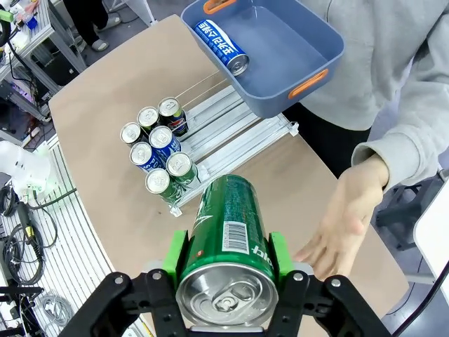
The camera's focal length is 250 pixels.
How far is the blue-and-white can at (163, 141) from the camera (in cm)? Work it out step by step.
Actual size ≈ 4.8 cm
Edge pixels: (154, 149), (173, 135)
Apparent size = √((173 - 154)² + (149 - 135)²) = 24 px
Depth = focal length · actual size / apparent size = 250 · 4.8 / 24 = 50.0 cm
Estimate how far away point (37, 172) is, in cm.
75.6
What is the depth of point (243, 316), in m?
0.104
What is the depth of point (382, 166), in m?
0.293
